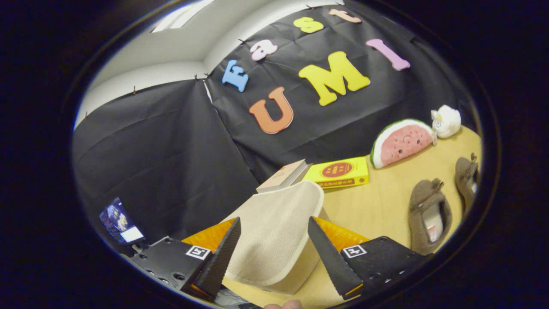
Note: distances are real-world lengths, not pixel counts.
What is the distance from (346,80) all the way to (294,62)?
360 millimetres

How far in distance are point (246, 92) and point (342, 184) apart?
0.98 meters

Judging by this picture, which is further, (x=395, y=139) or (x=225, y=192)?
(x=225, y=192)

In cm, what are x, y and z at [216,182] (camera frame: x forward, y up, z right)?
(95.6, -22.1, -47.1)

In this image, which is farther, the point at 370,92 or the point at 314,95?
the point at 314,95

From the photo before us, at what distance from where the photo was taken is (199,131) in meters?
0.96

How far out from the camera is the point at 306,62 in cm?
65.5

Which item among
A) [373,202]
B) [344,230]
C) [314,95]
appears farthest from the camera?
[314,95]

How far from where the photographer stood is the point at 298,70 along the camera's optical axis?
70.6cm

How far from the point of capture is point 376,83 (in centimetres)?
50.9

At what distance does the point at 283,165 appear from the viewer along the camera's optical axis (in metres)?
1.01

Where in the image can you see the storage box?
(272, 233)

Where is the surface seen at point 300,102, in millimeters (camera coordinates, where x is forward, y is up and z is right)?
(794, 388, 133)

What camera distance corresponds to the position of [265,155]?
3.443 ft

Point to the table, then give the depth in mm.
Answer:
(377, 201), 285 mm

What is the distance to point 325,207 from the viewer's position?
0.40 m

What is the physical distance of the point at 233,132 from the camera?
111.7 cm

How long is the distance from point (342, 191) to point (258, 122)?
0.79m

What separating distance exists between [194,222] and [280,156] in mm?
865
